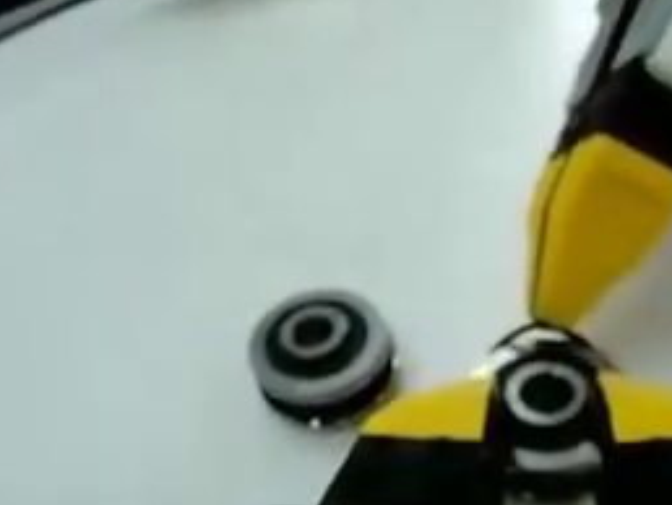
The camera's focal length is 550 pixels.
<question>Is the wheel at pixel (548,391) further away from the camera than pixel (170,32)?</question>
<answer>nope</answer>
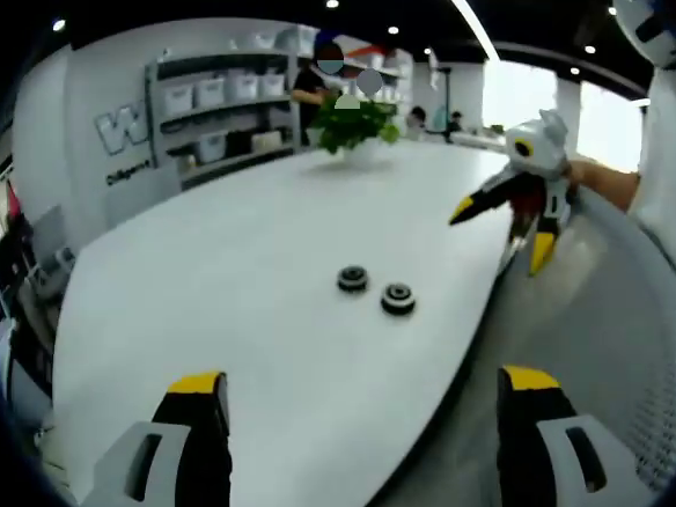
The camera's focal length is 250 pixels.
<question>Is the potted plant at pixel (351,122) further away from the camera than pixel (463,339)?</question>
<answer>yep</answer>
